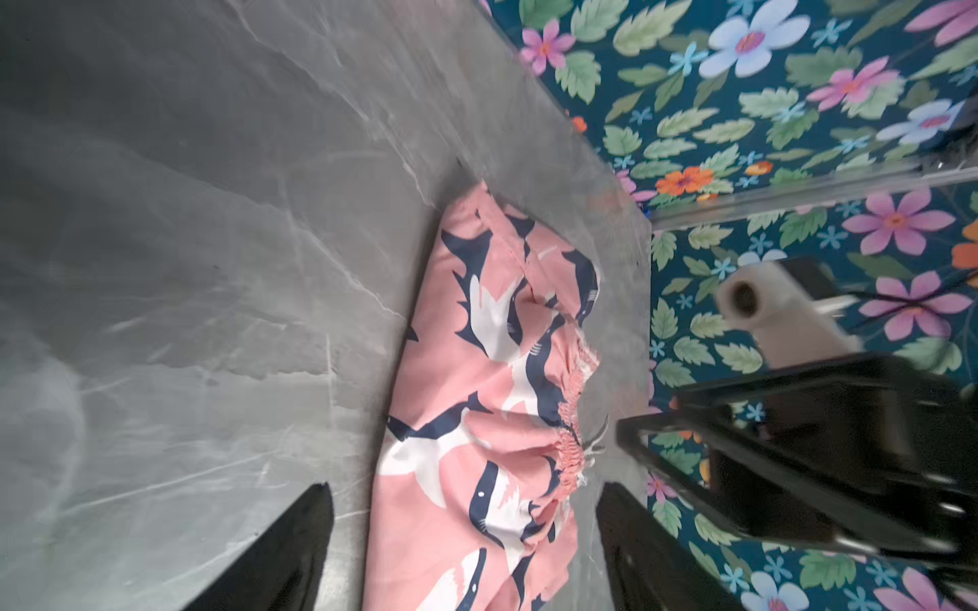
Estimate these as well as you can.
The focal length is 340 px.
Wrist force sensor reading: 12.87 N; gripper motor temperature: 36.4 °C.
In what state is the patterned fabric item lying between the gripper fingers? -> Loosely bunched and wrinkled
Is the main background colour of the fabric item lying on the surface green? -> Pink
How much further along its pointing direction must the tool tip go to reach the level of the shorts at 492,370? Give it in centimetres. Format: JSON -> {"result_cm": 14.7}
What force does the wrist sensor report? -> 12.87 N
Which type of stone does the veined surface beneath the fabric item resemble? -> Marble
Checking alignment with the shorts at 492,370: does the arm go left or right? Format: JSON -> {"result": "right"}
